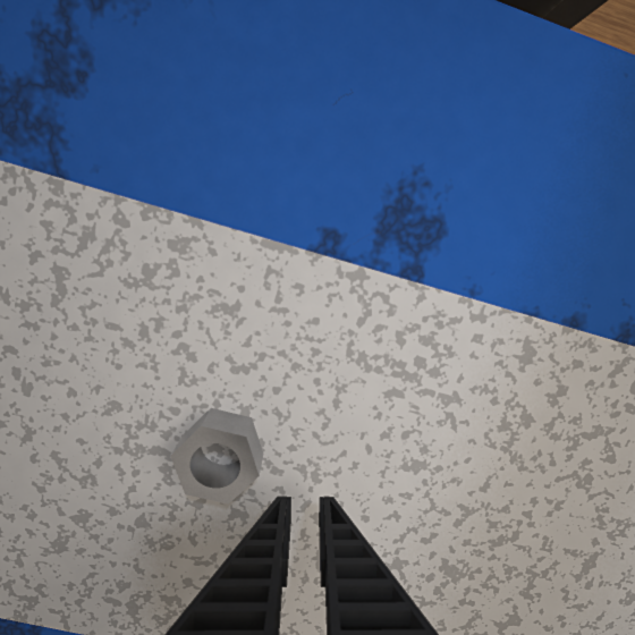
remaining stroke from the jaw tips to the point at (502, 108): 0.03 m.
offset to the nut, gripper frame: Left 0.04 m, up 0.01 m, forward 0.01 m.
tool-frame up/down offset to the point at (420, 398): Up 0.04 m.
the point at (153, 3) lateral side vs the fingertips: Left.
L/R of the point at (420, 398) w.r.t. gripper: Right.
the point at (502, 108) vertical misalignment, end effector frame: Up 0.15 m.
